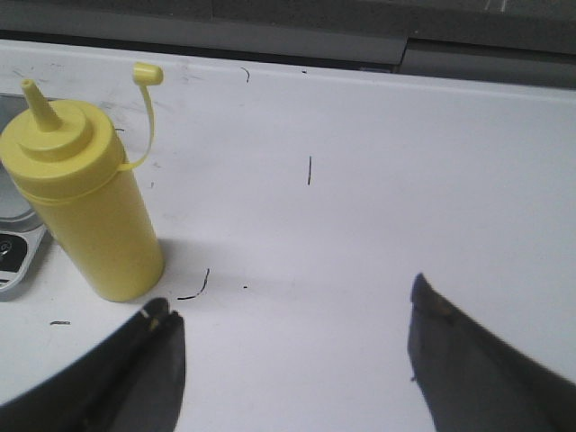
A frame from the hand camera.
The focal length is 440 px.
Measure the point at x=382, y=418 to the bottle at x=90, y=207, straight line. (Unit: m) Leave out the unit.
0.241

Which lies at the greater depth: the bottle at x=90, y=207 or the point at x=382, y=418?
point at x=382, y=418

The point at x=85, y=383 to the point at x=549, y=138, how far (m)? Leave out the unit.
0.529

Tell me how far it is between the point at x=60, y=151 and the point at x=207, y=22. (Unit: m) Leave out the unit.
0.330

From the camera's point of view, is the point at x=549, y=138 or the point at x=85, y=383 farther away?
point at x=549, y=138

